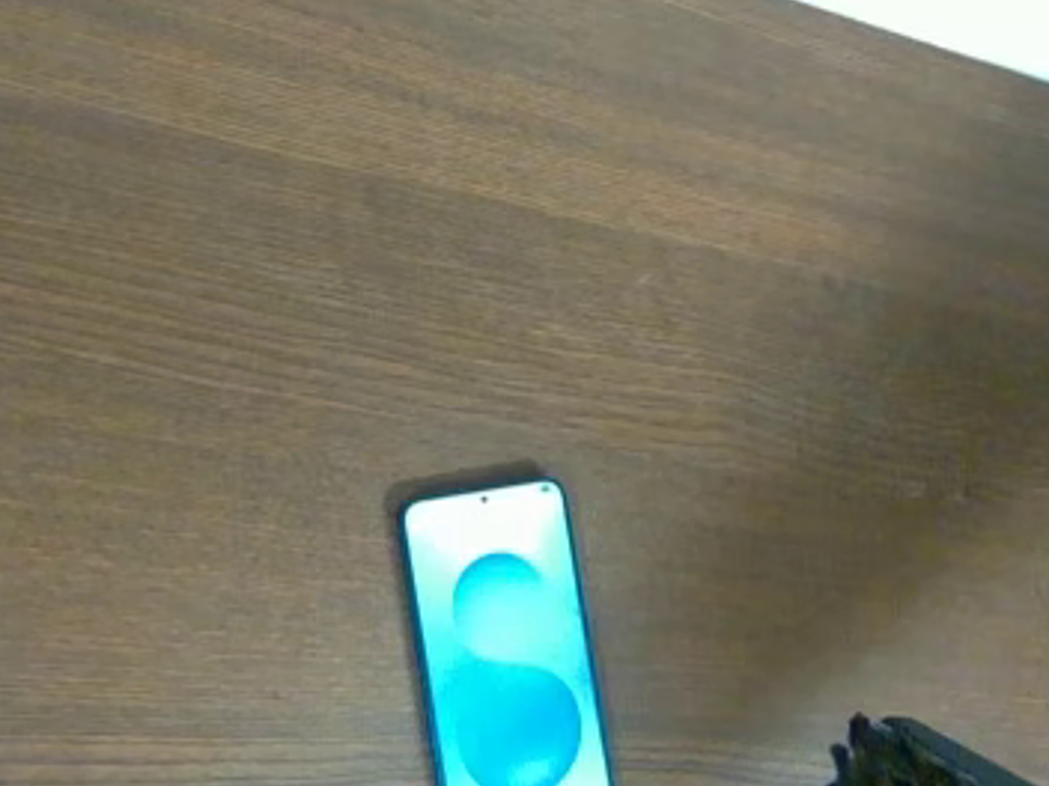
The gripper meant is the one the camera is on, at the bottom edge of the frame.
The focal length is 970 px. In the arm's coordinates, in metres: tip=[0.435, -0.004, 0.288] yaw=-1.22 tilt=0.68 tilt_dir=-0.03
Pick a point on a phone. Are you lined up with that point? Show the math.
Phone: at (514, 704)
Going straight down, the gripper lands at: (184, 621)
Error right in the image: about 0.136 m
Error up in the image: about -0.033 m
Image right, in the arm's axes = (cos(yaw), sin(yaw)) = (cos(-1.22), sin(-1.22)) = (0.344, -0.939)
Image up, in the arm's axes = (-sin(yaw), cos(yaw)) = (0.939, 0.344)
Move = error right * image right + error up * image up = 0.136 * (0.344, -0.939) + (-0.033) * (0.939, 0.344) = (0.016, -0.139) m
Target = tip + move = (0.435, -0.004) + (0.016, -0.139) = (0.451, -0.143) m
Length of the move = sqrt(0.016^2 + (-0.139)^2) = 0.140 m
Lined up (within 0.02 m)? 0.140 >= 0.02, so no
